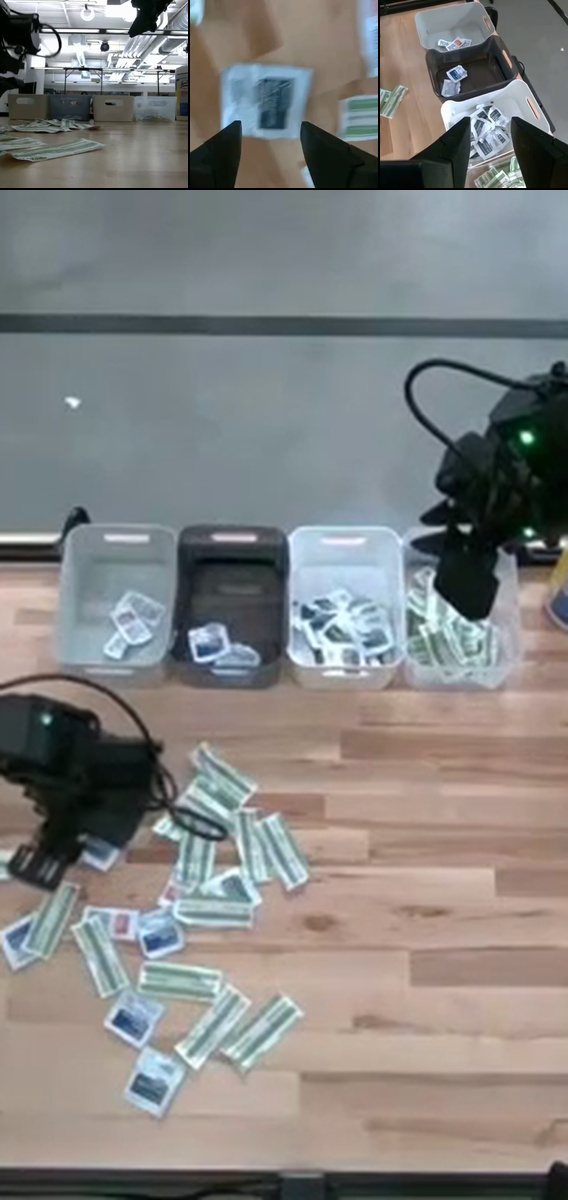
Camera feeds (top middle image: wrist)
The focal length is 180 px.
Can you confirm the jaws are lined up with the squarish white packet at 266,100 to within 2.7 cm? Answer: yes
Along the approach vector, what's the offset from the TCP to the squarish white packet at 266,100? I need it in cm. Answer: 1.5 cm
